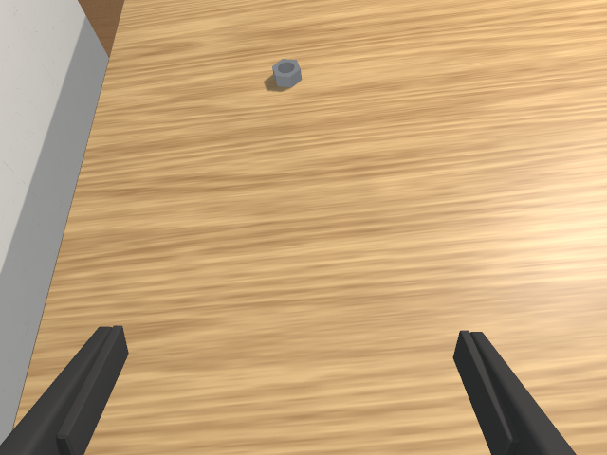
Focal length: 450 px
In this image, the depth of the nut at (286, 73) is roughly 33.3 centimeters.
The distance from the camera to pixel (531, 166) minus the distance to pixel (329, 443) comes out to 7.1 centimeters.
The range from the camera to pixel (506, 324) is 22.9 centimeters.
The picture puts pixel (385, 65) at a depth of 34.2 centimeters.
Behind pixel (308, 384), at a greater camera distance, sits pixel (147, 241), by 5.5 centimeters.
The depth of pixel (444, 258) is 25.2 centimeters.
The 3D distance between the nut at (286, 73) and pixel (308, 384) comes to 22.0 centimeters.
